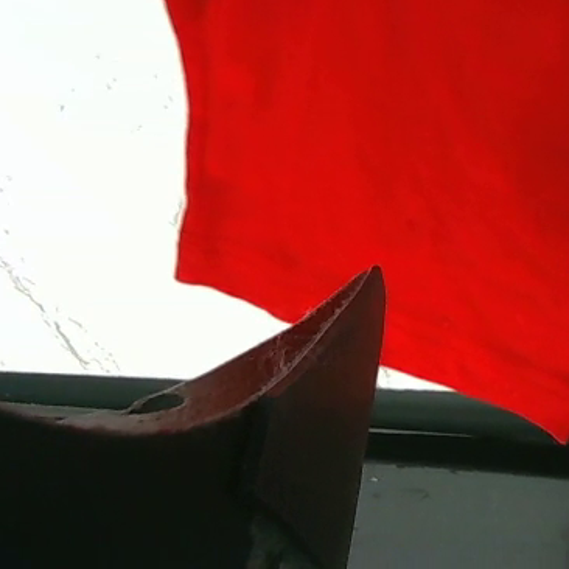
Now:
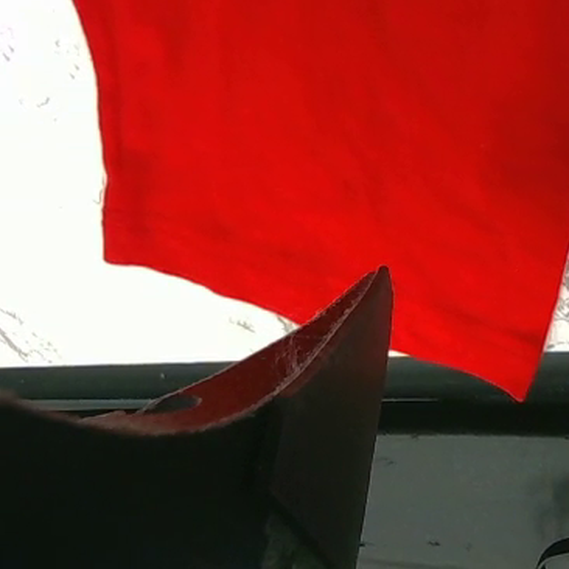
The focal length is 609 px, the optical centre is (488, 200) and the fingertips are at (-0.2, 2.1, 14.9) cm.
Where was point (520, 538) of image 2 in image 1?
out of view
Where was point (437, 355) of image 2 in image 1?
[483, 392]
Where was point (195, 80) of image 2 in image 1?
[278, 117]
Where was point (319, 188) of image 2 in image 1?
[382, 224]
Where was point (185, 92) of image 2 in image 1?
[268, 127]
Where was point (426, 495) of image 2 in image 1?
[459, 531]
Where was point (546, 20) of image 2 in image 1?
out of view
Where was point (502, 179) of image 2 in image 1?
[560, 227]
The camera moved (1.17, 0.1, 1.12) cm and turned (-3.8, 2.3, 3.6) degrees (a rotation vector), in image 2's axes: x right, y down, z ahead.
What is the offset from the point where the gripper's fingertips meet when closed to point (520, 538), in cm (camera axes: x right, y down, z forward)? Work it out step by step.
In image 1: out of view, so can't triangulate
Depth by eye ~ 25.4 cm
Right of the camera = (x - centre x) * depth / focal length = (520 - 488) * 25.4 / 609 = 1.3 cm
Down from the camera = (y - centre y) * depth / focal length = (538 - 200) * 25.4 / 609 = 14.1 cm
Offset = (right, down, depth) - fingertips = (1.3, 14.1, 25.4) - (-0.2, 2.1, 14.9) = (1.5, 12.0, 10.5) cm
Would closing now pinch that exact spot? no
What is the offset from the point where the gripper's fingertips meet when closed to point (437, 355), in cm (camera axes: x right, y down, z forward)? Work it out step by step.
In image 1: (483, 392)
Lens distortion: small
With the camera's turn undone = (483, 392) rotated by (3.8, -2.3, -3.6) degrees = (469, 349)
Disparity in x = 469 - 437 = 32 px
Pixels from centre = 469 - 488 = -19 px
Depth = (focal length * move right - pixels from centre * move ahead) / disparity = (609 * 1.17 - (-19) * 1.12) / 32 = (712.53 - (-21.28)) / 32 = 733.81 / 32 = 22.9 cm
Right of the camera = (x - centre x) * depth / focal length = (437 - 488) * 22.9 / 609 = -1.9 cm
Down from the camera = (y - centre y) * depth / focal length = (355 - 200) * 22.9 / 609 = 5.8 cm
Offset = (right, down, depth) - fingertips = (-1.9, 5.8, 22.9) - (-0.2, 2.1, 14.9) = (-1.7, 3.7, 8.0) cm
Would closing now pinch that exact spot? no
